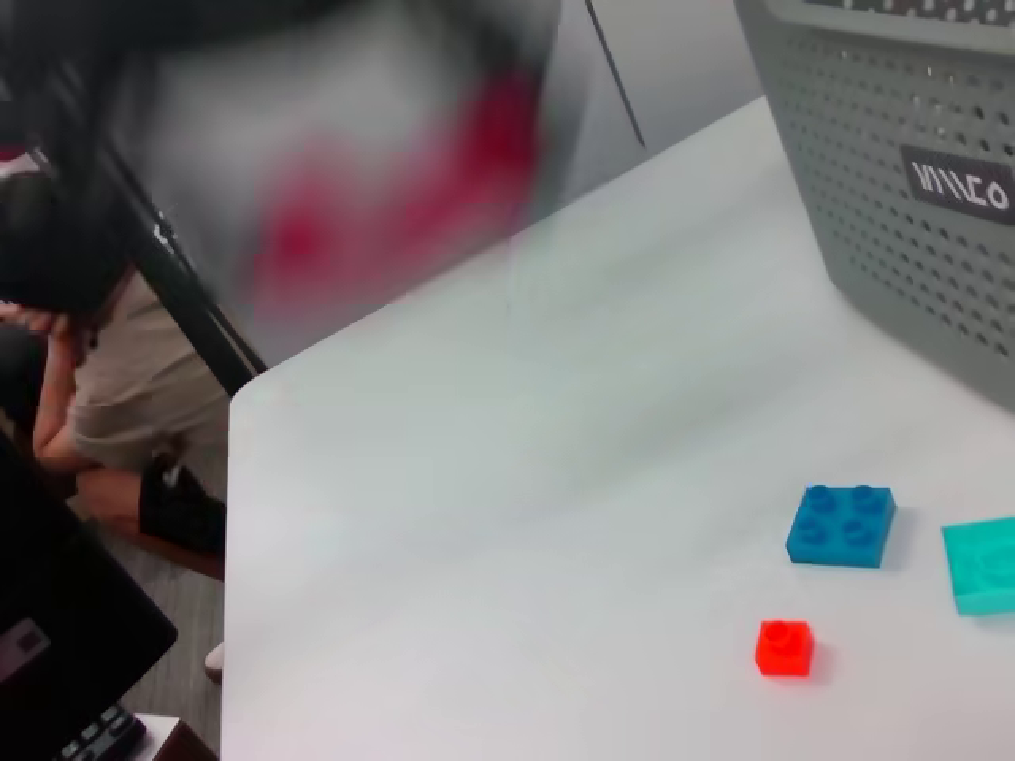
Q1. In a copy of this image mirrored left-to-right, is the small red block at (x=784, y=647) to the right or left of the teal block at (x=984, y=566)?
A1. right

Q2. Which image half, left or right, should the arm drop a lid in so it is on the other side from the blue block at (x=841, y=527)?
A2. left

Q3. After the wrist spins the camera 180 degrees about its viewing axis, where does the teal block at (x=984, y=566) appear, right or left?
A3. left

Q4. Should a rope on the small red block at (x=784, y=647) be pulled leftwards to centre it in the frame?
A4. yes

